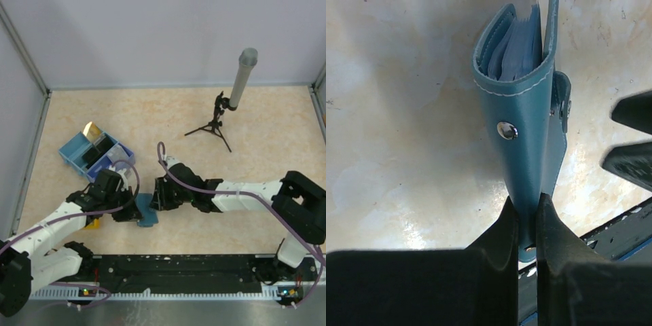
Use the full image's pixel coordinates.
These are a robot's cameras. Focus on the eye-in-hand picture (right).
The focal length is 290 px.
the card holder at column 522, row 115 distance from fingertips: 7 centimeters
